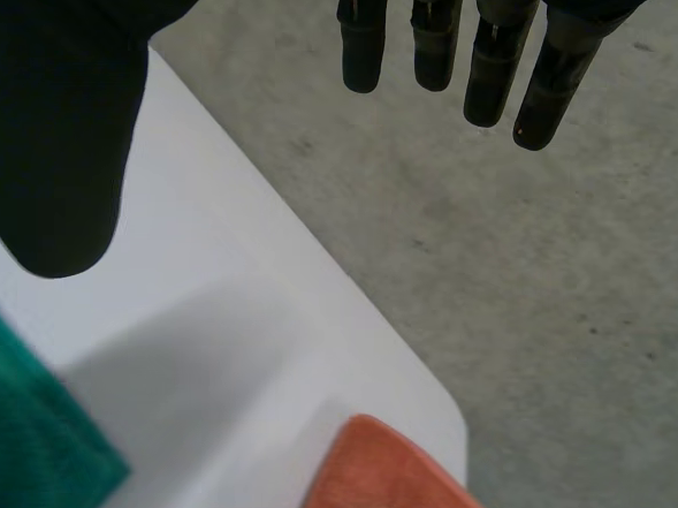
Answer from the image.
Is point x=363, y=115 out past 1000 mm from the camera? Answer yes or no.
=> No
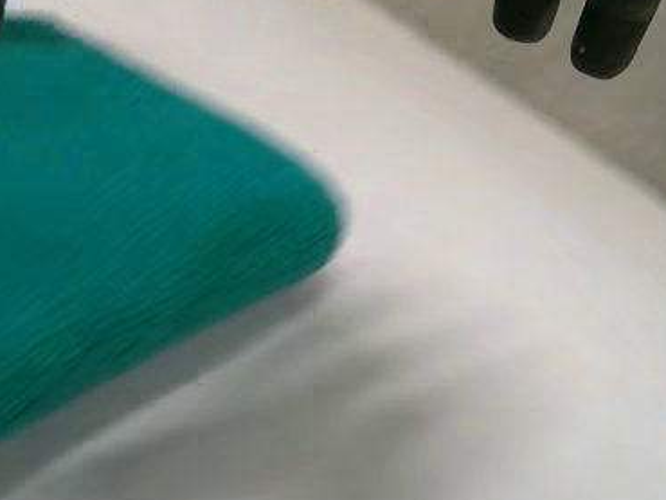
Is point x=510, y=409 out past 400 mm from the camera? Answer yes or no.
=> No
